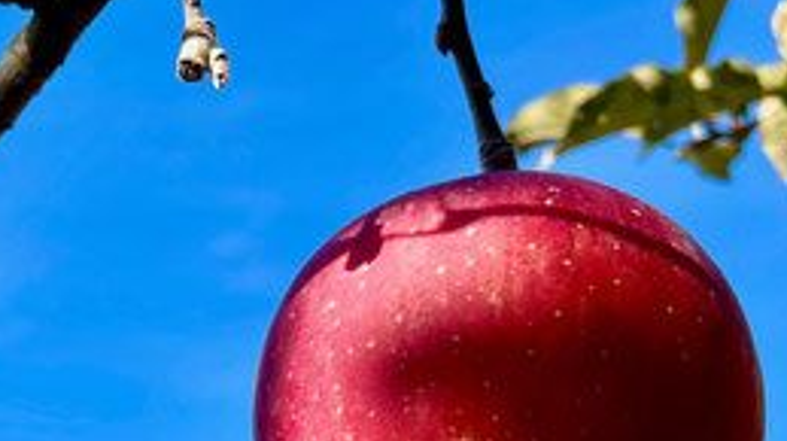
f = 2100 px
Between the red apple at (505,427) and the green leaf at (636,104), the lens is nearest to the red apple.
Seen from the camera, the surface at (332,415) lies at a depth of 358 mm.
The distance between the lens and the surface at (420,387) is 347 mm.
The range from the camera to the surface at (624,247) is 350 mm.
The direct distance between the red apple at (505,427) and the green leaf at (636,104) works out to 136 mm.
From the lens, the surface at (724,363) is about 351 mm away.
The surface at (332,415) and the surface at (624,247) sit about 56 mm from each other.
